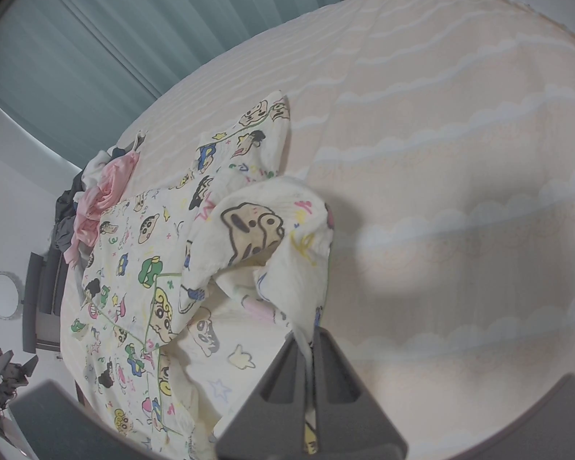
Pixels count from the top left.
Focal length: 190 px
- Work out how much farther point <358, 242> lies from the camera than point <221, 262> does.
(A) 7.8 centimetres
(B) 4.7 centimetres
(C) 2.8 centimetres
- (C)
- What's the camera-distance offset of point <229, 99> beyond point <373, 293>?
(A) 44.9 centimetres
(B) 10.5 centimetres
(C) 21.7 centimetres
- (C)
- Say the depth of point <419, 292>.
(A) 3.1 centimetres
(B) 9.8 centimetres
(C) 5.5 centimetres
- (B)
